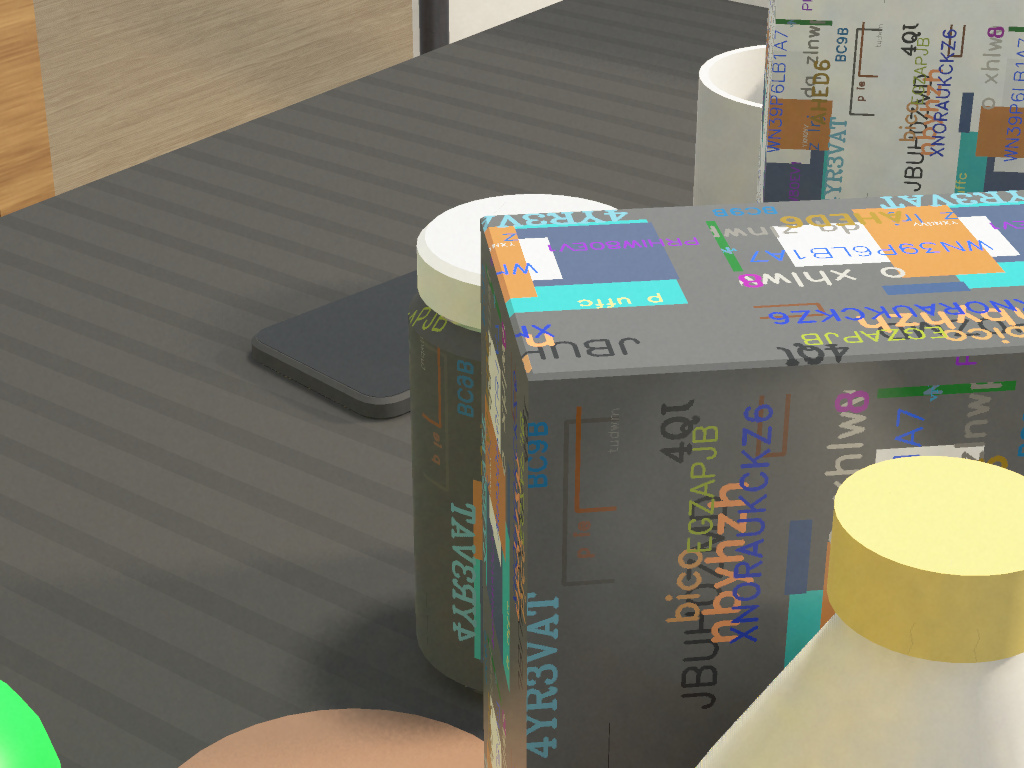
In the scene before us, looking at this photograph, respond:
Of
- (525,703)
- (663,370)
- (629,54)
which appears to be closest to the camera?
(663,370)

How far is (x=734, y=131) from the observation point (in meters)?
0.65

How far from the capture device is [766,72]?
0.49 m

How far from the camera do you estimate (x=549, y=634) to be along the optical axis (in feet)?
1.01

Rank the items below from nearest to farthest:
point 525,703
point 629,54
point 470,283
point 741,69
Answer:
point 525,703, point 470,283, point 741,69, point 629,54

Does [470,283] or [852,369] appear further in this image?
[470,283]

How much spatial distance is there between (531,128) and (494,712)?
55.1 centimetres

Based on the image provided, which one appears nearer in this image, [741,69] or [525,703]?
[525,703]

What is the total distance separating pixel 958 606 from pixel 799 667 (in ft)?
0.11

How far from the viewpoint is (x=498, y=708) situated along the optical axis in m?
0.36

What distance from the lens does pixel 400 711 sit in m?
0.50

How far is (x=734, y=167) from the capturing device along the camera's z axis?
0.65 m

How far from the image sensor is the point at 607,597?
30.5 cm

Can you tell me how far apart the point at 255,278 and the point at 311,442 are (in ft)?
0.43

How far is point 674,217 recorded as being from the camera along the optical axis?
1.116 feet

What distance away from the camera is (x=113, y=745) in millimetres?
487

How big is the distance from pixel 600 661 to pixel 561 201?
199mm

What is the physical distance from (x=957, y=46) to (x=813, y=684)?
0.22m

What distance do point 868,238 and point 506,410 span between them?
0.07 m

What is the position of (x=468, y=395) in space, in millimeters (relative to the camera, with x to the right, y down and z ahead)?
(-10, 3, 460)

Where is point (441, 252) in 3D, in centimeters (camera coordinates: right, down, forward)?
(-1.7, -3.1, 46.0)

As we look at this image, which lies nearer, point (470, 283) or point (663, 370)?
point (663, 370)

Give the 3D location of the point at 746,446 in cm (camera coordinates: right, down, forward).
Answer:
(3.6, 0.9, 29.6)
